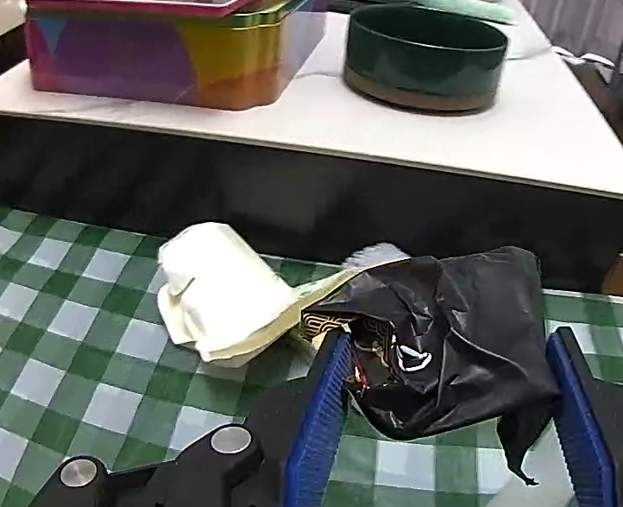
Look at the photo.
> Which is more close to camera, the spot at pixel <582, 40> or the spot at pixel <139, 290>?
spot at pixel <139, 290>
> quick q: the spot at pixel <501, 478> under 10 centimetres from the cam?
Nope.
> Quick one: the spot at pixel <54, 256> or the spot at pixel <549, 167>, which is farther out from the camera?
spot at pixel <54, 256>
